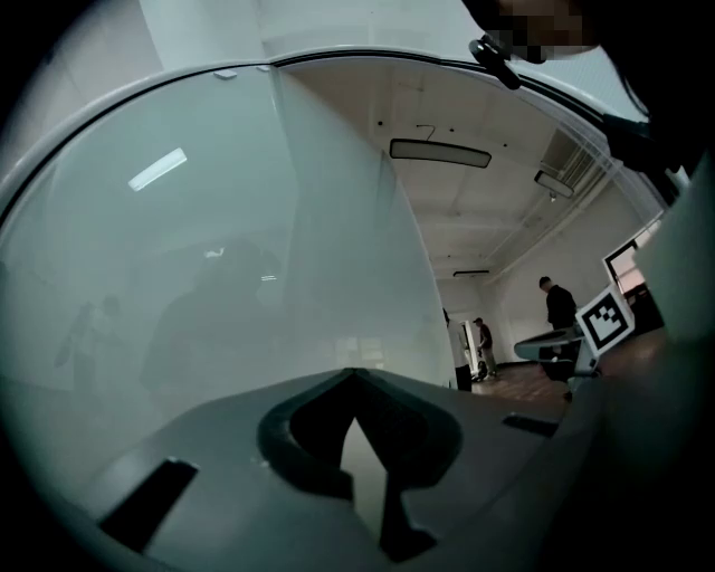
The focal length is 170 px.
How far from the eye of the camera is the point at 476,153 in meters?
1.270

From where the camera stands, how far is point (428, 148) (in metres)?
1.319

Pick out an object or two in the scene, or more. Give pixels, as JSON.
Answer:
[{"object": "pane", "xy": [223, 280]}]

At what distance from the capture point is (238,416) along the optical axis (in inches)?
2.08
